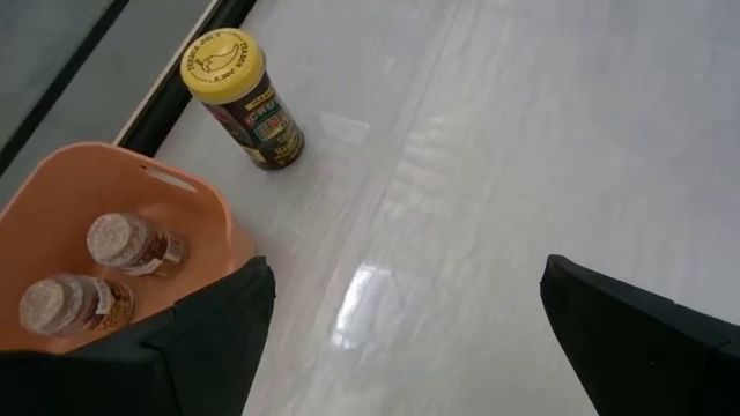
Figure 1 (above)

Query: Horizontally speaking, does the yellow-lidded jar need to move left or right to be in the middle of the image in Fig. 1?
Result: right
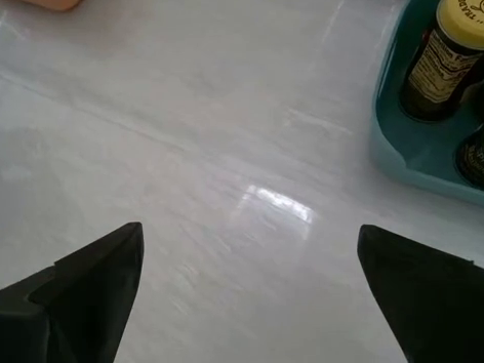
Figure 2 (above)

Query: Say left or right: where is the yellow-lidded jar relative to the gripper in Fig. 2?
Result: right
